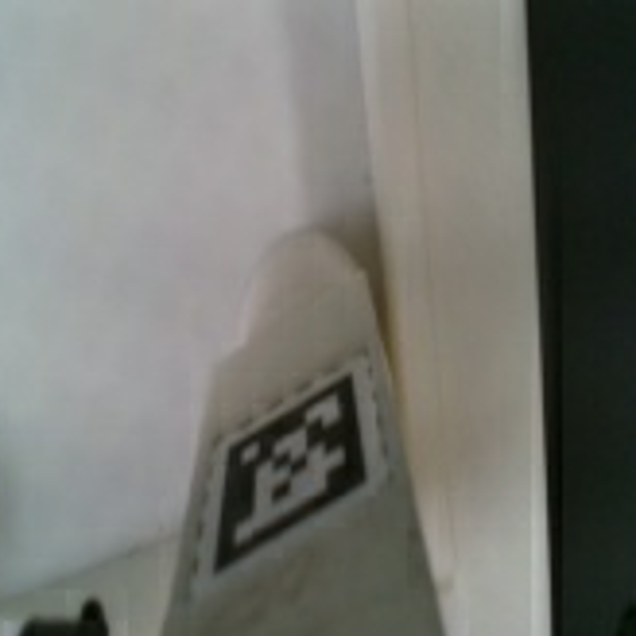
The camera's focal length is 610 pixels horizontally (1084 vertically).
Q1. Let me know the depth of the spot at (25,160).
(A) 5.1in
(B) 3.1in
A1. A

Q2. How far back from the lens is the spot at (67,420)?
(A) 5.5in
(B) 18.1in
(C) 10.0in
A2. A

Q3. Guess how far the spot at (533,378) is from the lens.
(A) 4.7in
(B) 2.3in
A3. A

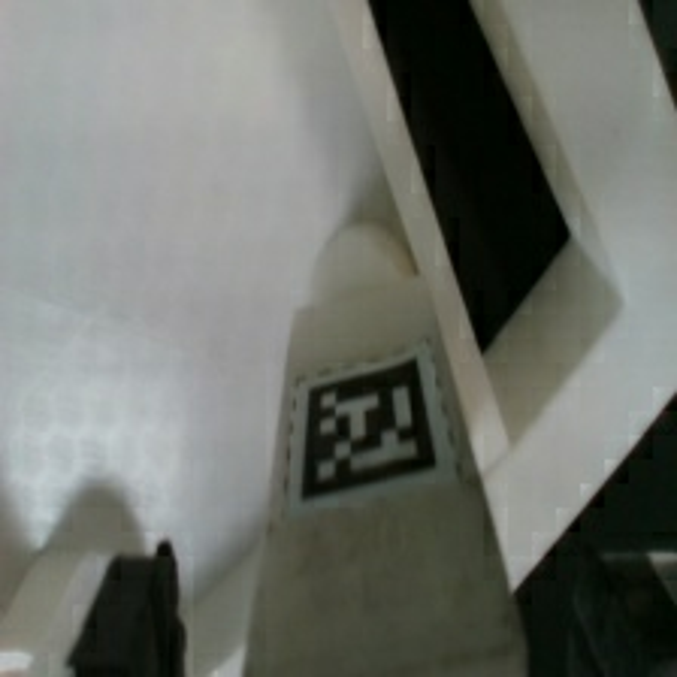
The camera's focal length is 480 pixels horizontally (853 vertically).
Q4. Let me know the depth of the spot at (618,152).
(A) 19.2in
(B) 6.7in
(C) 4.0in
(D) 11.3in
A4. C

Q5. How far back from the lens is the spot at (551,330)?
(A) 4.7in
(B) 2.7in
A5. A

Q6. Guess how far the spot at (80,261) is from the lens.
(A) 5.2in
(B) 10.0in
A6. A

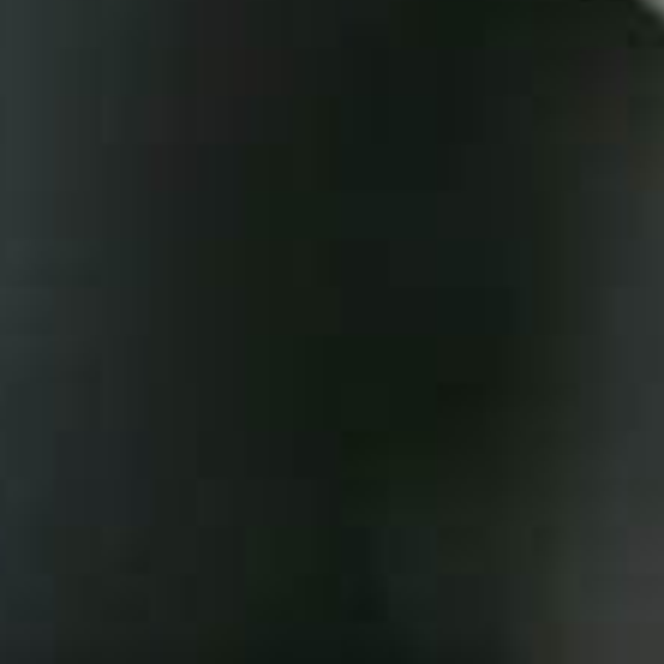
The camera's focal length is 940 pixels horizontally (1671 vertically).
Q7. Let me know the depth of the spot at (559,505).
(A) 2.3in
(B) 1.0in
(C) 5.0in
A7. C

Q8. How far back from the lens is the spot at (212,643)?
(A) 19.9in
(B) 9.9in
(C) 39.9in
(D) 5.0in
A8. D

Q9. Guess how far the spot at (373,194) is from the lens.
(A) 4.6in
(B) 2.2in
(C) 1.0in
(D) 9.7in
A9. A

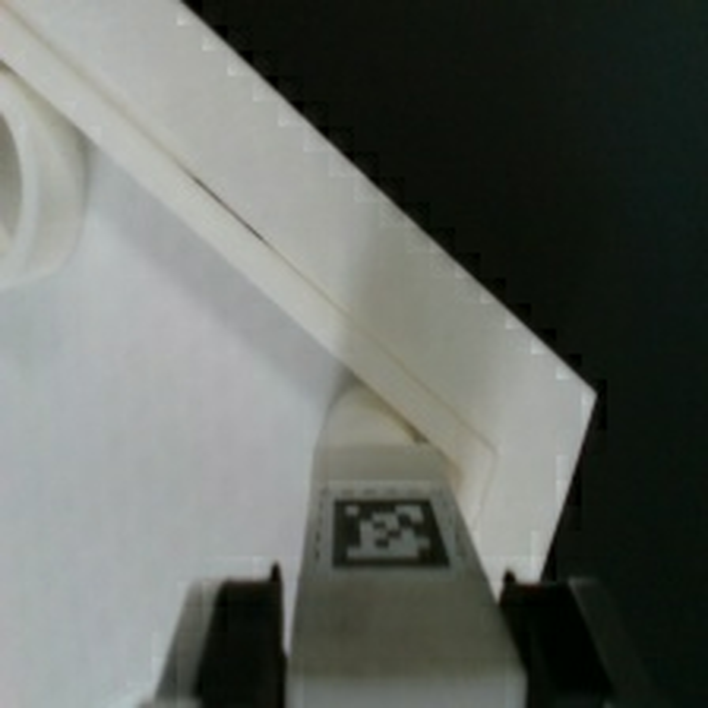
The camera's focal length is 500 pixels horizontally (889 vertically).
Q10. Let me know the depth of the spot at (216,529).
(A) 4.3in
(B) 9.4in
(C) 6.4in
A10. C

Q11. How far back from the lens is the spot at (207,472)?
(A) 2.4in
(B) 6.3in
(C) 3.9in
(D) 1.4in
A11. B

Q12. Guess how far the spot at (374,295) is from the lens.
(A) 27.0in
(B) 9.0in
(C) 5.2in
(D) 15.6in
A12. C

